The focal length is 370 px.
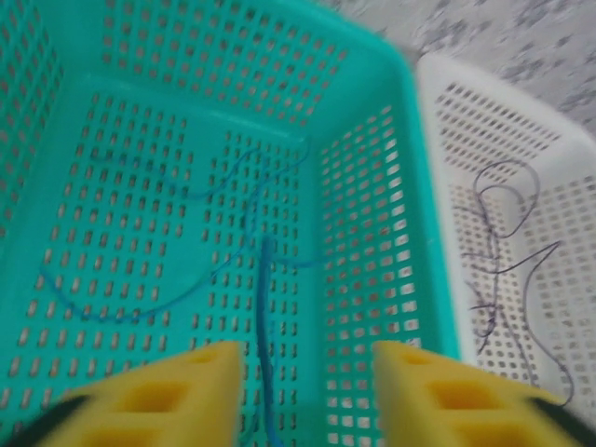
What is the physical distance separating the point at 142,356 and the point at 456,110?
336mm

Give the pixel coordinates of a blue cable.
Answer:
[262,317]

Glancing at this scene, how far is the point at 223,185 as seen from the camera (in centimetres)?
28.6

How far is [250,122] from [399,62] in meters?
0.129

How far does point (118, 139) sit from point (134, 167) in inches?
0.95

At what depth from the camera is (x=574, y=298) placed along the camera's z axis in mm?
369

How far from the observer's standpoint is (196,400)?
63 mm

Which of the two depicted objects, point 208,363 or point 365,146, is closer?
point 208,363

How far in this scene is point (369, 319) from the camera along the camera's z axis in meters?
0.238

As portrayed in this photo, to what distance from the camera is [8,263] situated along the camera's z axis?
7.94 inches

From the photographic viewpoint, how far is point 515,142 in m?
0.391

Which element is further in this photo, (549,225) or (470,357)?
(549,225)

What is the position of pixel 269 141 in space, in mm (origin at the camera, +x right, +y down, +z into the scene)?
(-29, -73, 320)

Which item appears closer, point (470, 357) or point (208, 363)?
point (208, 363)

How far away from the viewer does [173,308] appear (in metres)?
0.235

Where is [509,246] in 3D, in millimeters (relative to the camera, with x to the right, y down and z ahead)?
(240, 26, 419)

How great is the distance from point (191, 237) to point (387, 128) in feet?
0.534

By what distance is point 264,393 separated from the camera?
0.242m
